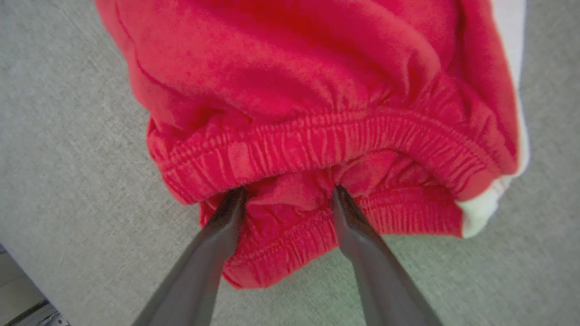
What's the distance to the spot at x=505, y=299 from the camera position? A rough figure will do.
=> 4 in from the camera.
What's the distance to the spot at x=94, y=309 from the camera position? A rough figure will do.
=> 4 in from the camera.
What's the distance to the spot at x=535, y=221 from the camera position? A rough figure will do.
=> 3 in from the camera.
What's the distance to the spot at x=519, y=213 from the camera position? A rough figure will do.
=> 3 in from the camera.
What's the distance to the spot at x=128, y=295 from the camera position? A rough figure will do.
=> 4 in from the camera.
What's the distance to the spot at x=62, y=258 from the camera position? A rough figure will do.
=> 4 in from the camera.
